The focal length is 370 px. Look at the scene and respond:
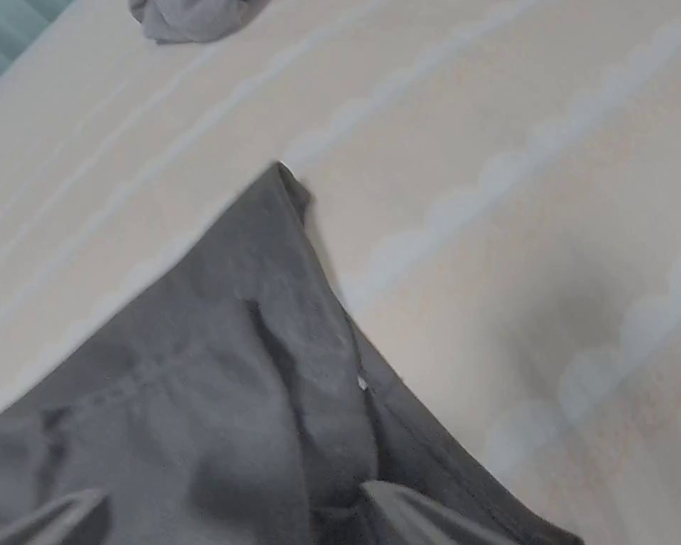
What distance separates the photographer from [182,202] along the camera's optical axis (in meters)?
0.195

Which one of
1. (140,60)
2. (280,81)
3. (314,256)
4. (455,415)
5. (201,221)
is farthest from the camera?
(140,60)

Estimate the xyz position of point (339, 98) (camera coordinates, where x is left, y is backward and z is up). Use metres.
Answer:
(-0.003, -0.195, 0.094)

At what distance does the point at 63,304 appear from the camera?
0.624ft

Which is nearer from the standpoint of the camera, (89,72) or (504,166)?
(504,166)

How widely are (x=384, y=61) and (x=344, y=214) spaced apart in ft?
0.336

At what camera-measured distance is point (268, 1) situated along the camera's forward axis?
272 mm

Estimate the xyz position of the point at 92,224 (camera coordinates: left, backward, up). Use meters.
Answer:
(0.167, -0.214, 0.037)

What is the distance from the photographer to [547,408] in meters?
0.113

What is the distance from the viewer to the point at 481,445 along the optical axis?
0.113 m

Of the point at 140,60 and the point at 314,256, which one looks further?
the point at 140,60

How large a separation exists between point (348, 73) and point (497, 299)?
14.8 centimetres

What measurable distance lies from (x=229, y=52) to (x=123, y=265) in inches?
7.23

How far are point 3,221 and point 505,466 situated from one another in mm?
450

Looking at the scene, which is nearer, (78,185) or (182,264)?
(182,264)

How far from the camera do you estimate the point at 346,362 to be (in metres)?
0.131

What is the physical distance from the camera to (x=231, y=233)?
0.157m

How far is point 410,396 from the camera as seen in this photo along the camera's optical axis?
0.125m

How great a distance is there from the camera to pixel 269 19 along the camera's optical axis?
0.256 meters

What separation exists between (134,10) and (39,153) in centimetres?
20.6

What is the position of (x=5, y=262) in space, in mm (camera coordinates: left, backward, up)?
(298, -241, 16)

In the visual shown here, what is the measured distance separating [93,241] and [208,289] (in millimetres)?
118

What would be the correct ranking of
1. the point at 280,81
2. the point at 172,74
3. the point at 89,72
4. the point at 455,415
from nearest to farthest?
the point at 455,415 < the point at 280,81 < the point at 172,74 < the point at 89,72
